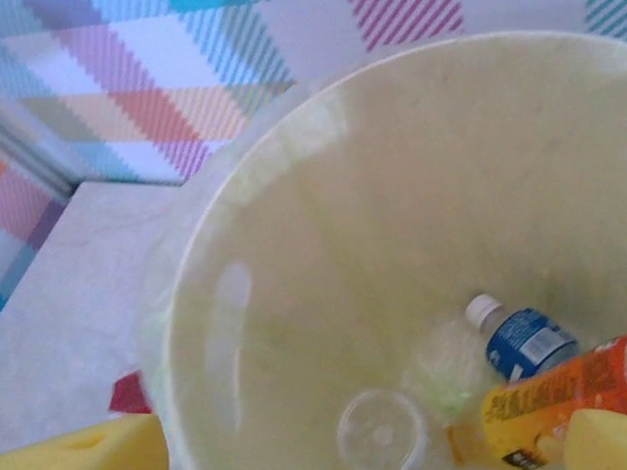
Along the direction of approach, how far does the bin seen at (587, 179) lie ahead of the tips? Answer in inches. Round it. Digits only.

9

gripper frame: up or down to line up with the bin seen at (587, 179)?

down

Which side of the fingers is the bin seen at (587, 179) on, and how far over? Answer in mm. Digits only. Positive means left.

-137

